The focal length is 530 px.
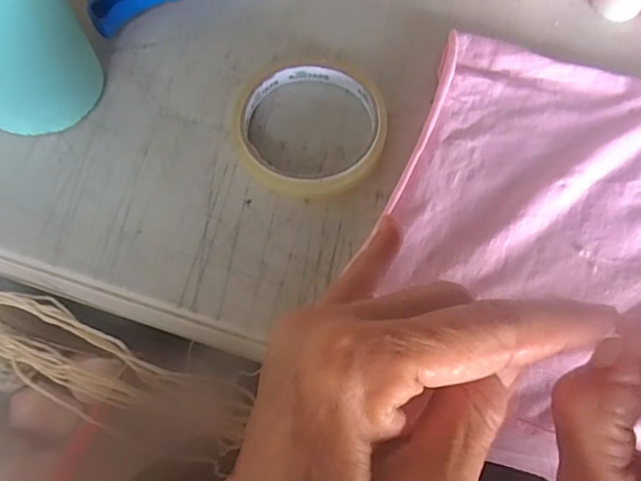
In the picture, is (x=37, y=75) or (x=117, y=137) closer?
(x=37, y=75)

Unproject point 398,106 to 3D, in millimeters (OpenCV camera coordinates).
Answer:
(47, -81, 322)

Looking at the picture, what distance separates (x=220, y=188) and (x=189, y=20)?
0.424 ft

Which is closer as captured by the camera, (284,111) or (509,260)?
(509,260)

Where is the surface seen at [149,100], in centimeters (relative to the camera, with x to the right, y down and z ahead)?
(-10.4, -8.5, 32.3)

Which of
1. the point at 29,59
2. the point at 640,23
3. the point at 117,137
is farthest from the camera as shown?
the point at 640,23

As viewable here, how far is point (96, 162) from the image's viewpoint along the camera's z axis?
0.996 ft

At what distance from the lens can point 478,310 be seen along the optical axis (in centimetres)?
14.4

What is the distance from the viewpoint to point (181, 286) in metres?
0.278

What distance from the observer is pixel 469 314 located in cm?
14.1

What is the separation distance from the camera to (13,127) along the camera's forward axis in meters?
0.305

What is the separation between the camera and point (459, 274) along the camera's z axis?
0.902ft

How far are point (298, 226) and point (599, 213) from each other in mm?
164

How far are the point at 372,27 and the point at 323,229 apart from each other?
151 mm

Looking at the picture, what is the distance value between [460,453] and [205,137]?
0.234 m

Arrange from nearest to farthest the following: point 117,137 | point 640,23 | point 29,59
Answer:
point 29,59 → point 117,137 → point 640,23

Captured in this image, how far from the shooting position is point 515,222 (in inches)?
11.17

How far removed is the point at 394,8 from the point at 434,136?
0.112 metres

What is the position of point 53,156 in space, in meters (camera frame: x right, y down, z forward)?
(-0.153, -0.048, 0.306)

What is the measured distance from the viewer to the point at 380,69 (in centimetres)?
33.5

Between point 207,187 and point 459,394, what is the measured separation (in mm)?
196

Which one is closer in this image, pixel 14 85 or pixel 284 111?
pixel 14 85

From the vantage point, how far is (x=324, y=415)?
0.439 feet
